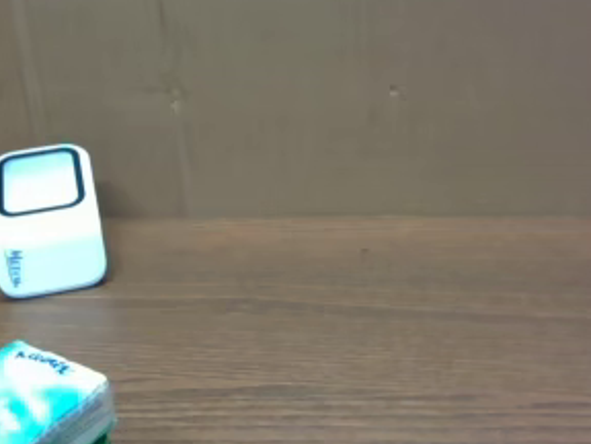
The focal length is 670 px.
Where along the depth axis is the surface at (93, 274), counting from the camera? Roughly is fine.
Approximately 20 inches
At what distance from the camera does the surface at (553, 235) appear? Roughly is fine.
Approximately 23 inches
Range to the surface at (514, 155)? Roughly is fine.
Approximately 24 inches
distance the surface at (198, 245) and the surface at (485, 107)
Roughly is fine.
Approximately 11 inches
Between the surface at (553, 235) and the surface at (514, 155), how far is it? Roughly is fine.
Approximately 3 inches
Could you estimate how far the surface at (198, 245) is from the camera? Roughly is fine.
Approximately 23 inches
